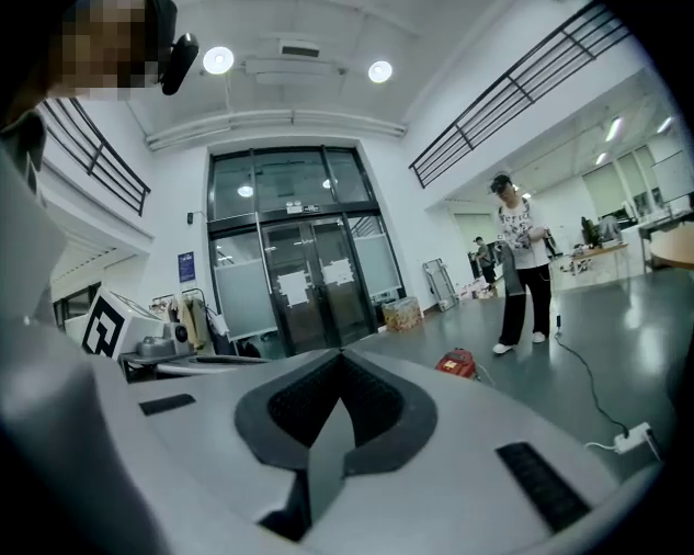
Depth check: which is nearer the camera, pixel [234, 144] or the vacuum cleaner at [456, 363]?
The vacuum cleaner at [456, 363]
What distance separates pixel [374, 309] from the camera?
336.3 centimetres
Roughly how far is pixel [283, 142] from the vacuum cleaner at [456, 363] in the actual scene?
473.4 centimetres
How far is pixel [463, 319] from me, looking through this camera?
255.5 centimetres
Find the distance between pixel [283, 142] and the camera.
299.3 centimetres
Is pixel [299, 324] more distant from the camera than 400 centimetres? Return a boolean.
False
